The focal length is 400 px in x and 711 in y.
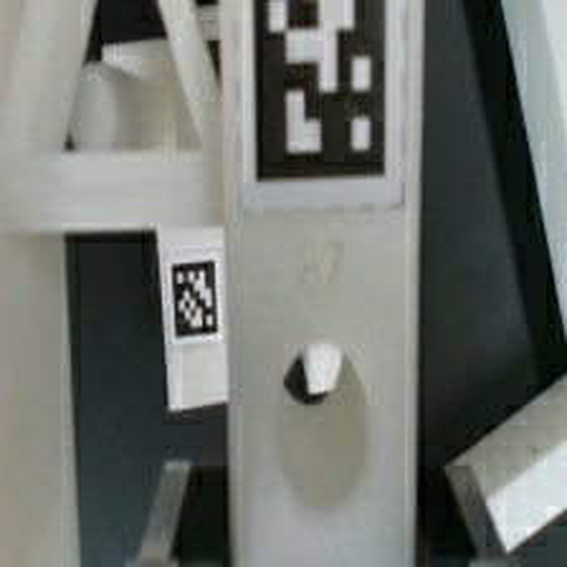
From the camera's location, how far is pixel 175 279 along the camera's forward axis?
0.187 m

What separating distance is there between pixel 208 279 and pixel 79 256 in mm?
79

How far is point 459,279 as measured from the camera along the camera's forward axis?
22.0 cm

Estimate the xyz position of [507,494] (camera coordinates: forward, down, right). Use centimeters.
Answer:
(20.2, 6.1, 11.1)

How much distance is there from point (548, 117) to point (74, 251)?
0.794ft

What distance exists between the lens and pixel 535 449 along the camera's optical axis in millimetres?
207

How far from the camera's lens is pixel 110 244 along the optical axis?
0.215 m

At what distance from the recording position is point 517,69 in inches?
8.10

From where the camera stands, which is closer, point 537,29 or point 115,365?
point 537,29

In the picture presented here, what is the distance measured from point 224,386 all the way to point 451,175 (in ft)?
0.441

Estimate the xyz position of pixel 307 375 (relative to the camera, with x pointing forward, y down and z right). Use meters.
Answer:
(0.215, 0.029, 0.011)

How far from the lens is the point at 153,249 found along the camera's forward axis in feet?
0.707

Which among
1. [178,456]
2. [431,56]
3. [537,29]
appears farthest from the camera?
[178,456]

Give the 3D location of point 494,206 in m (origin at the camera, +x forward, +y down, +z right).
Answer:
(0.216, -0.022, 0.112)

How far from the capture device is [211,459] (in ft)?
0.754

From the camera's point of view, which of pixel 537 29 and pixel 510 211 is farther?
pixel 510 211

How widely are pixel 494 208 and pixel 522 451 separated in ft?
0.241

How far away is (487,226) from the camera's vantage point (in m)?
0.217

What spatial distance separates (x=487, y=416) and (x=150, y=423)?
0.628ft

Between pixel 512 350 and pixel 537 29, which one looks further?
pixel 512 350

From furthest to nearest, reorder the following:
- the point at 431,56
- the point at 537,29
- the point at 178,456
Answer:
the point at 178,456 → the point at 431,56 → the point at 537,29

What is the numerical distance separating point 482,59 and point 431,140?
34mm

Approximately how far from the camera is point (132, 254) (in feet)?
0.707
